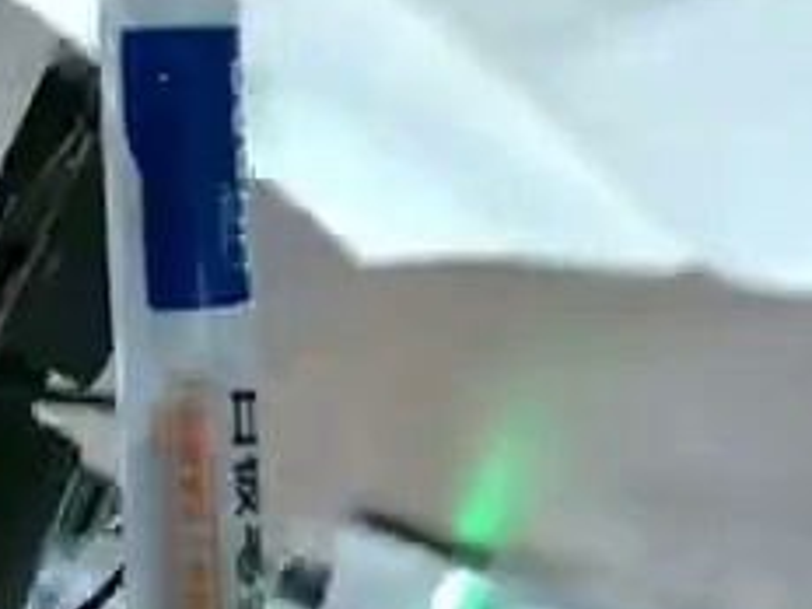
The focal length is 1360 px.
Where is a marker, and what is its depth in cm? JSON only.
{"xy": [187, 355], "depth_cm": 13.4}
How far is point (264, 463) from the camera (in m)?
1.005
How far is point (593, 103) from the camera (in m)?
0.298
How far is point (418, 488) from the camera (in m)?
0.842
